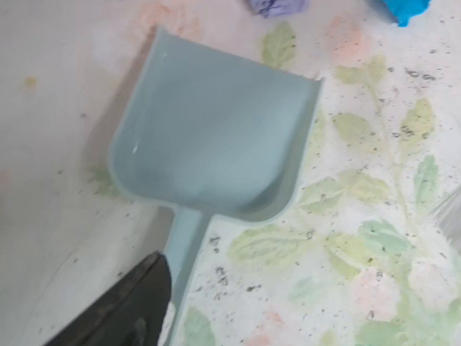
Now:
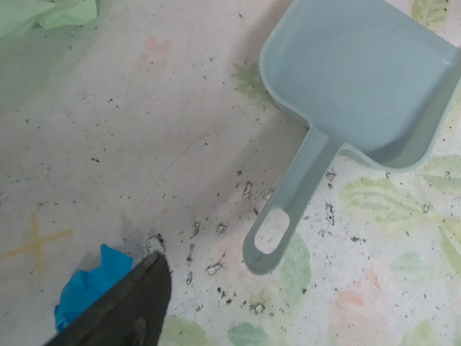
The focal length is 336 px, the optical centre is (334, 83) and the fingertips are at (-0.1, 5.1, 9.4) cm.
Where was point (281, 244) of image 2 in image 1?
[170, 335]
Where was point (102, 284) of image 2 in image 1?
out of view
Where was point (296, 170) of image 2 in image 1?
[173, 256]
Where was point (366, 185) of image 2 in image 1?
[251, 235]
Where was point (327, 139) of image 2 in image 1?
[199, 214]
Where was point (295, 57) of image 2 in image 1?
[149, 142]
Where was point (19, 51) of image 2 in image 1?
out of view
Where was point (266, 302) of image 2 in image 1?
out of view
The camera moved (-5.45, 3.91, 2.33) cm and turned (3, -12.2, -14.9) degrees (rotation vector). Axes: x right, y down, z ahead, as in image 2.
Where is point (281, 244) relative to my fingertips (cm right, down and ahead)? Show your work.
Same point in image 1: (170, 335)
Lens distortion: small
Corrected for the turn = (170, 335) rotated by (-3, 12.2, 14.9) degrees = (191, 298)
Parallax in x = 191 − 281 = -90 px
Pixels from centre = 191 − 334 = -143 px
Depth = (focal length × move right − pixels from centre × move ahead) / parallax = (336 × (-5.45) − (-143) × 2.33) / (-90) = (-1831.2 − (-333.19)) / (-90) = -1498.01 / (-90) = 16.6 cm
Right of the camera ≈ -2.6 cm
Down from the camera ≈ 7.5 cm
From the fingertips = (right, down, depth) − fingertips = (-2.6, 7.5, 16.6) − (-0.1, 5.1, 9.4) = (-2.5, 2.4, 7.2) cm
Between the fingers? no
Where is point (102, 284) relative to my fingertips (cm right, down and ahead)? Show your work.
Same point in image 1: out of view, so can't triangulate
Estimated depth ≈ 16.9 cm
Right of the camera ≈ -11.7 cm
Down from the camera ≈ 9.5 cm
From the fingertips = (right, down, depth) − fingertips = (-11.7, 9.5, 16.9) − (-0.1, 5.1, 9.4) = (-11.6, 4.4, 7.5) cm
Between the fingers? no
